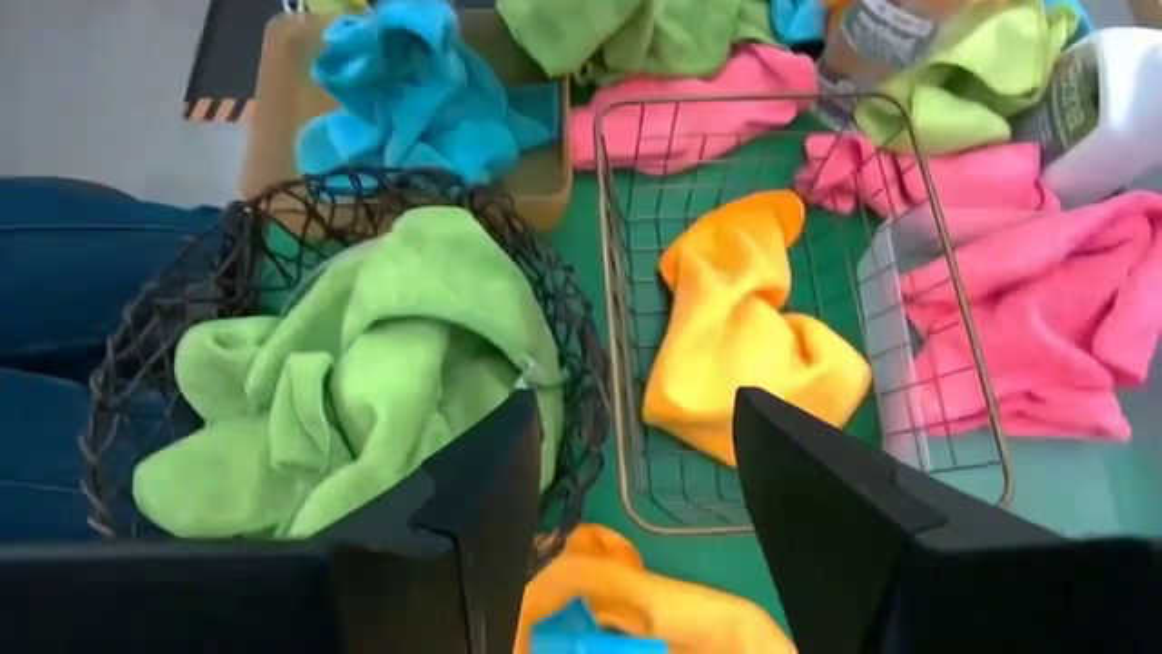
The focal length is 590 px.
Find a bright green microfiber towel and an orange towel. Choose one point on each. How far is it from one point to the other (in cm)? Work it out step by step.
Bright green microfiber towel: pixel (333, 389), depth ≈ 32.5 cm
Orange towel: pixel (736, 346), depth ≈ 40.4 cm
Offset in the image plane ≈ 24.5 cm
Depth offset = 40.4 − 32.5 = 7.9 cm
Distance = √(offset in the image plane² + depth offset²) = √(24.5² + 7.9²) = 25.7 cm
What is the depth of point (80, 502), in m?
0.50
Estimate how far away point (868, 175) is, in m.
0.48
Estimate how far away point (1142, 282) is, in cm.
41.0
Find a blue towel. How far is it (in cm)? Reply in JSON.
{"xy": [429, 115], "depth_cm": 43.8}
